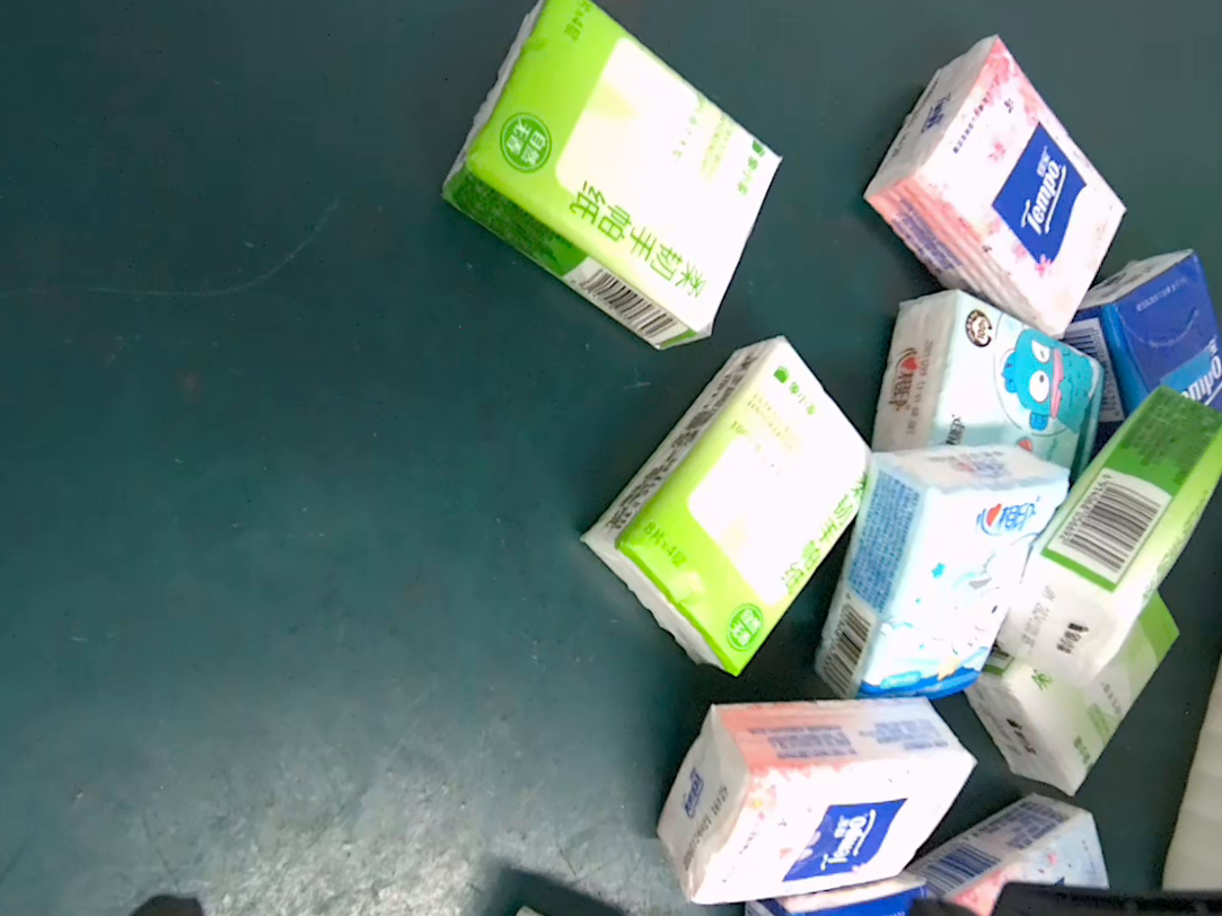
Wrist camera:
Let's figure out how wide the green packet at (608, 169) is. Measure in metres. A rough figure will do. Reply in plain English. The green packet at (608, 169) is approximately 0.07 m in width.
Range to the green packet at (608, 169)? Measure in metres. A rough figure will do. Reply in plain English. Measured from the camera, the green packet at (608, 169) is 0.18 m away.
